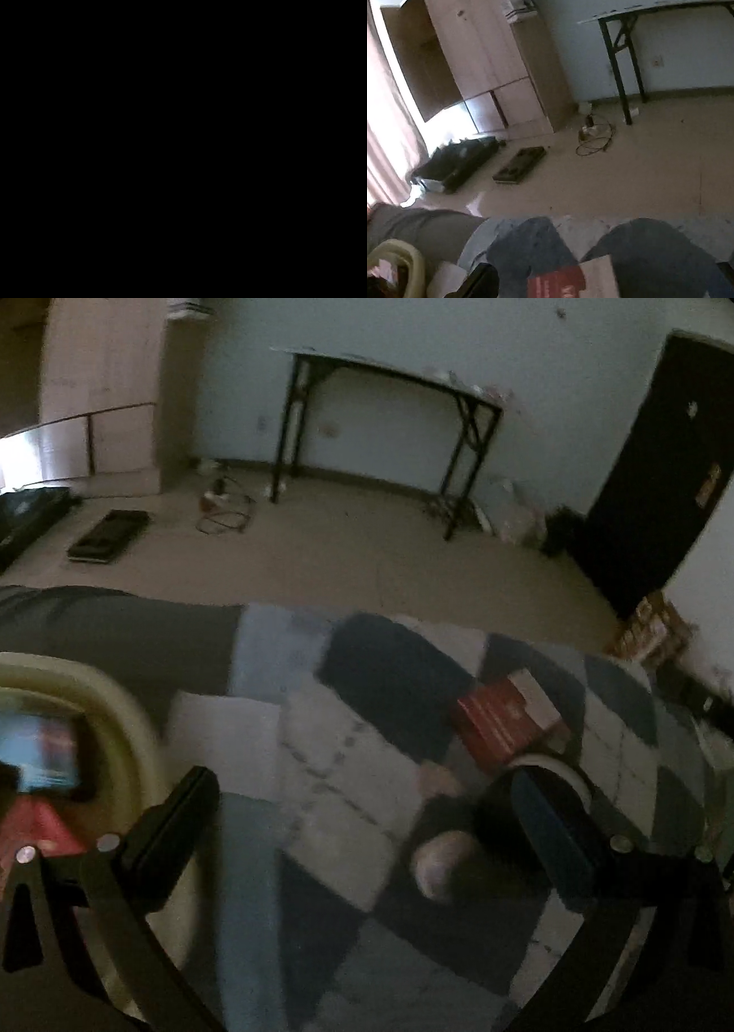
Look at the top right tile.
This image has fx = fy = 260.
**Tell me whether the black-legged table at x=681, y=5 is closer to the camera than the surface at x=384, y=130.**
yes

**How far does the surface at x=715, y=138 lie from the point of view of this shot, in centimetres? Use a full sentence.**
The z-distance from the camera to the surface at x=715, y=138 is 116.1 cm.

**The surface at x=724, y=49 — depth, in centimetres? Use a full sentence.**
Along the camera's viewing axis, the surface at x=724, y=49 is 136.8 cm out.

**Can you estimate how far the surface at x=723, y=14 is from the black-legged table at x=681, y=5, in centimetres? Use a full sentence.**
A string stretched from the black-legged table at x=681, y=5 to the surface at x=723, y=14 would measure 46.2 cm.

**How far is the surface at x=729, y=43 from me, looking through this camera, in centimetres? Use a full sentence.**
Seen from the camera, the surface at x=729, y=43 lies at a depth of 132.6 cm.

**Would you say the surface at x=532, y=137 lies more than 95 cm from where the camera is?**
yes

